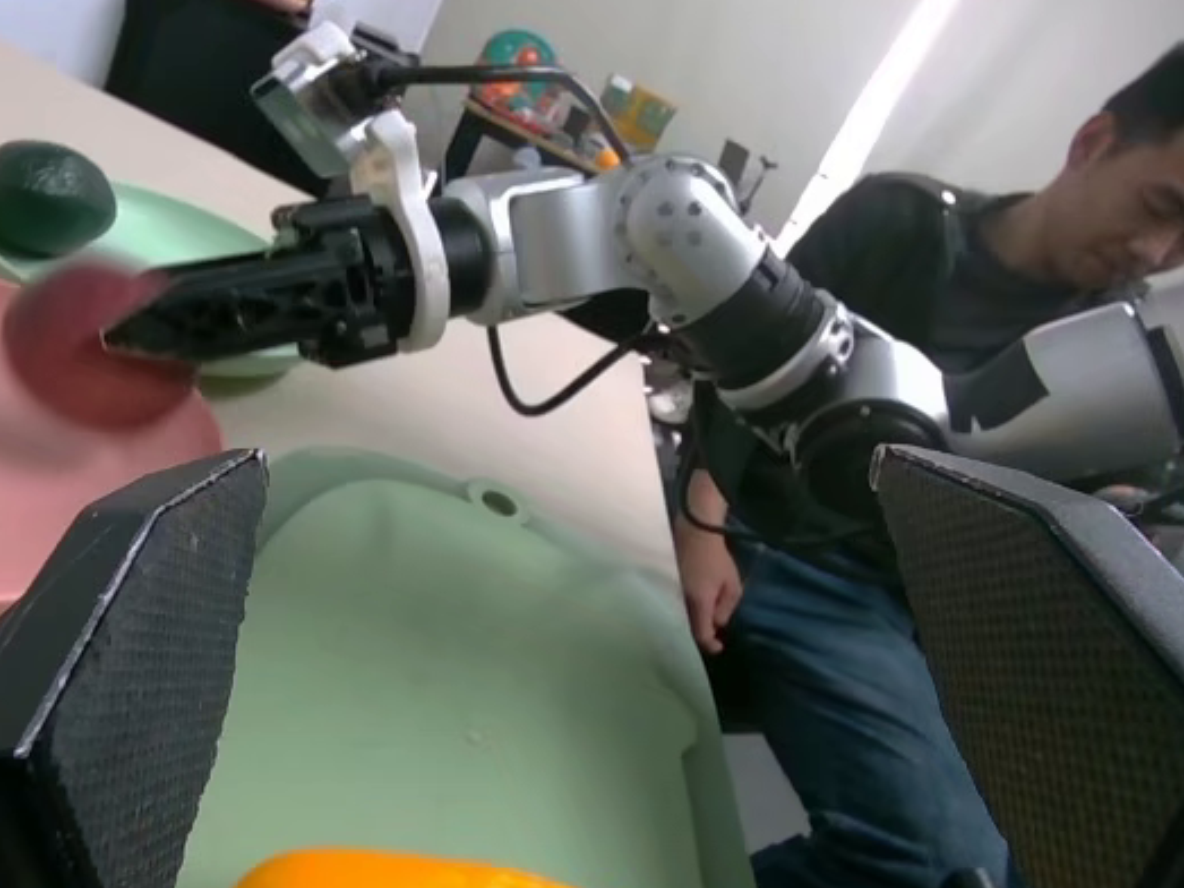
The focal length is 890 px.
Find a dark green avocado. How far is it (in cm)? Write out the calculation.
Position in the image: (41, 202)
Edge pixels: (40, 141), (40, 257)
Apparent span = 257 − 141 = 116 px
Actual span ≈ 5.6 cm
Depth = focal length × actual span / apparent span = 890 × 5.6 / 116 = 43.0 cm
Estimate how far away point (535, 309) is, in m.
0.37
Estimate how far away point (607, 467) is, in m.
0.54
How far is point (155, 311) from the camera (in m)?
0.28
